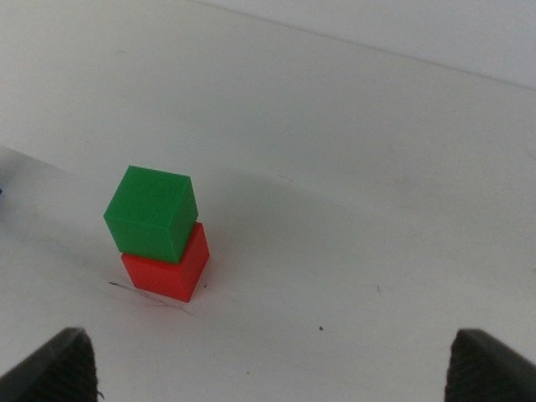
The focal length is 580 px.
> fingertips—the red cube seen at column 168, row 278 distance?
34.4 centimetres
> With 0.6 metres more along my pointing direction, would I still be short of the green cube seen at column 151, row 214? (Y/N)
N
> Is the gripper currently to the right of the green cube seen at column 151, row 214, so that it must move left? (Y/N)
Y
